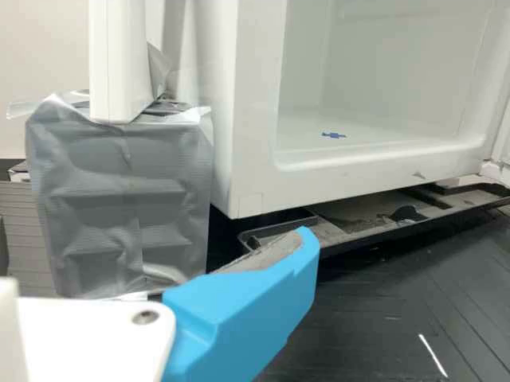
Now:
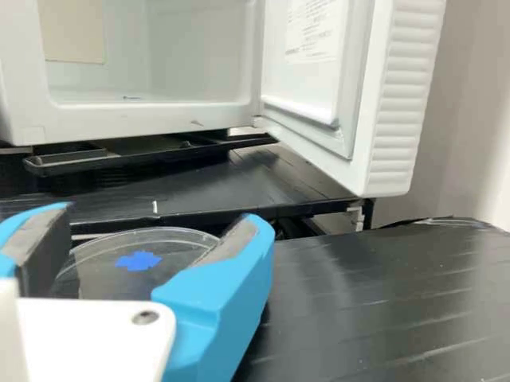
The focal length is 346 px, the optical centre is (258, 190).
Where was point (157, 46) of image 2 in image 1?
[337, 59]
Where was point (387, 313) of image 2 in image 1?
out of view
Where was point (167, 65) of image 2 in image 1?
[348, 83]
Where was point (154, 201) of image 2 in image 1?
[421, 333]
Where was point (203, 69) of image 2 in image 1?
[405, 92]
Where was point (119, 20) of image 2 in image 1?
[299, 29]
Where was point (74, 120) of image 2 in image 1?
[293, 183]
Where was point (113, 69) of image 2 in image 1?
[284, 87]
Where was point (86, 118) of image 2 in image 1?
[306, 179]
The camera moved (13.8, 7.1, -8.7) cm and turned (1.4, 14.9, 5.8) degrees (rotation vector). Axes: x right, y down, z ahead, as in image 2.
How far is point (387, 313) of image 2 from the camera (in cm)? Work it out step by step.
Same point in image 1: out of view, so can't triangulate
Depth ≈ 16.7 cm
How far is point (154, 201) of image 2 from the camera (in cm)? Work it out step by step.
Same point in image 1: (421, 333)
Lens distortion: small
Without the rotation = (421, 333) rotated by (-1.4, -14.9, -5.8) degrees = (335, 319)
Parallax in x = 335 - 154 = 181 px
Pixels from centre = 335 - 258 = 77 px
Depth = (focal length · move right - pixels from centre · move ahead) / parallax = (346 · 13.8 - 77 · (-8.7)) / 181 = (4774.8 - (-669.9)) / 181 = 5444.7 / 181 = 30.1 cm
